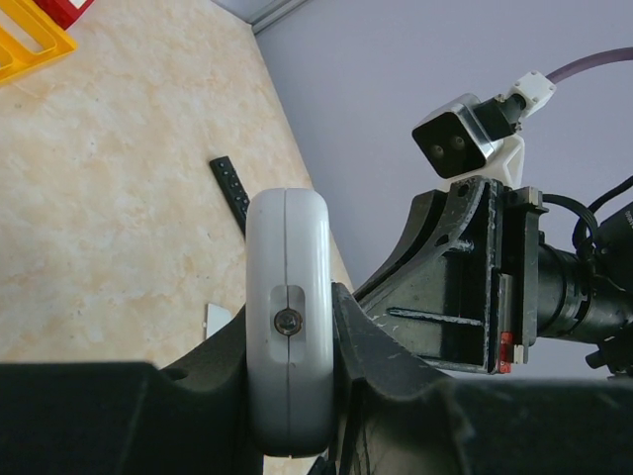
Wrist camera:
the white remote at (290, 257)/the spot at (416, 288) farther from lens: The spot at (416, 288)
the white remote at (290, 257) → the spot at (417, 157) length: 30.5 inches
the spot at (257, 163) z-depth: 26.2 inches
